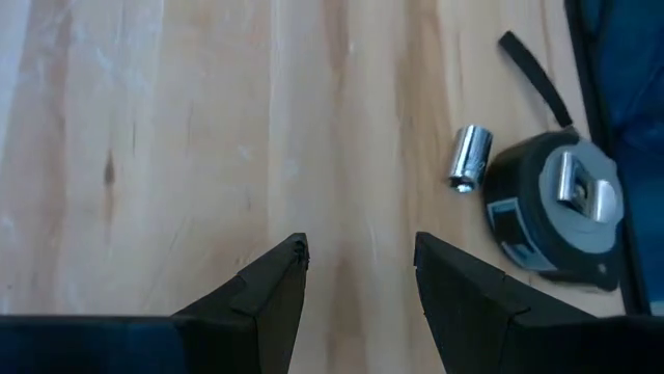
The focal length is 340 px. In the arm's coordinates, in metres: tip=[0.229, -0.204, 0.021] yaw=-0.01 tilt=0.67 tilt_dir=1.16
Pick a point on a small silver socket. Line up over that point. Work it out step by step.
Small silver socket: pixel (469, 158)
Going straight down, the gripper lands at: (337, 254)
Gap right in the image ≈ 0.058 m
Gap up in the image ≈ 0.043 m
Image right, in the arm's axes = (cos(yaw), sin(yaw)) = (cos(-0.01), sin(-0.01)) = (1.000, -0.010)
Image up, in the arm's axes = (-sin(yaw), cos(yaw)) = (0.010, 1.000)
Move = gap right · image right + gap up · image up = 0.058 · (1.000, -0.010) + 0.043 · (0.010, 1.000) = (0.058, 0.042) m
New position = tip + move = (0.229, -0.204) + (0.058, 0.042) = (0.287, -0.162) m
Length of the move = √(0.058² + 0.042²) = 0.072 m
Lined up before moving (within 0.02 m)? 0.072 ≥ 0.02, so no
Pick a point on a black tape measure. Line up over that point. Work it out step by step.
Black tape measure: pixel (555, 213)
Going straight down, the gripper lands at: (337, 254)
Gap right in the image ≈ 0.083 m
Gap up in the image ≈ 0.016 m
Image right, in the arm's axes = (cos(yaw), sin(yaw)) = (cos(-0.01), sin(-0.01)) = (1.000, -0.010)
Image up, in the arm's axes = (-sin(yaw), cos(yaw)) = (0.010, 1.000)
Move = gap right · image right + gap up · image up = 0.083 · (1.000, -0.010) + 0.016 · (0.010, 1.000) = (0.083, 0.015) m
New position = tip + move = (0.229, -0.204) + (0.083, 0.015) = (0.312, -0.189) m
Length of the move = √(0.083² + 0.015²) = 0.084 m
Lined up before moving (within 0.02 m)? 0.084 ≥ 0.02, so no
